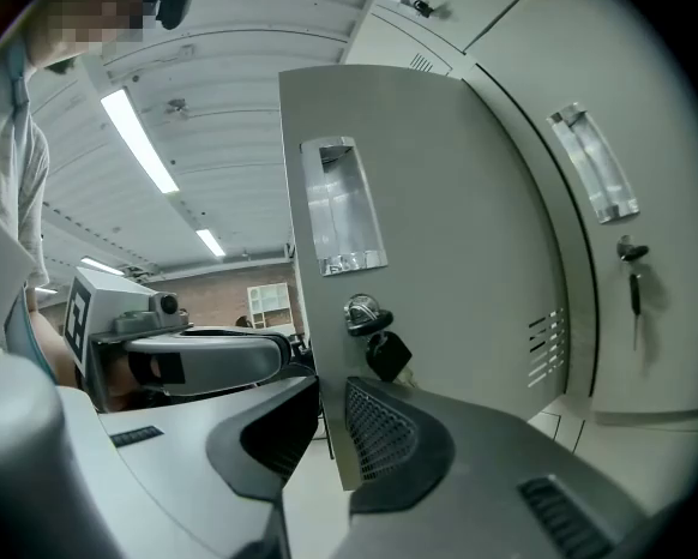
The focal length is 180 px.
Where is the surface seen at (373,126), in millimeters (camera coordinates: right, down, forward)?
(24, -134, 135)

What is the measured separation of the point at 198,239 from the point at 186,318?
13.085 feet

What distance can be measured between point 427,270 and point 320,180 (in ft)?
0.32

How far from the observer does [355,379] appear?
0.10 metres

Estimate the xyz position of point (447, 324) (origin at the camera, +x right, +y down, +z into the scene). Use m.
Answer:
(0.074, 0.032, 0.125)

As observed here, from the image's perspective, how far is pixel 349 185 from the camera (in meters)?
0.12

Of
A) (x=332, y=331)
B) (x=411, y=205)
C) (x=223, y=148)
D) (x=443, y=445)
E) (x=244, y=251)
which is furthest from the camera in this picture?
(x=244, y=251)

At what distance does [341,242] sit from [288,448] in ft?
0.40

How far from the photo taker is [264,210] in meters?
2.84

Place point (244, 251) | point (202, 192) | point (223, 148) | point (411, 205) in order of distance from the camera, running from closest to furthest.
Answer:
point (411, 205) < point (223, 148) < point (202, 192) < point (244, 251)

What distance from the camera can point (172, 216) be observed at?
192.7cm

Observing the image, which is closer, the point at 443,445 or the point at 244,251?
the point at 443,445

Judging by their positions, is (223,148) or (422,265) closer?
(422,265)

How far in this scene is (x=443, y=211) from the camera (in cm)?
13.5

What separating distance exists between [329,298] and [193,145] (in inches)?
91.23

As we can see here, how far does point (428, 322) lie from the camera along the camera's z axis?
4.80 inches

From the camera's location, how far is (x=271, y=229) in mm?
3597

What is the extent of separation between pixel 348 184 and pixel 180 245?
438.0cm

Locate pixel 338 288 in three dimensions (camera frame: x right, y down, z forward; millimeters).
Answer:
(-6, 6, 113)

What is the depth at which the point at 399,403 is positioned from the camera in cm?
6.9

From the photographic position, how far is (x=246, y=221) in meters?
2.98

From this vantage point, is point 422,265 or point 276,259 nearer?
point 422,265

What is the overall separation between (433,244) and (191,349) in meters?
0.17
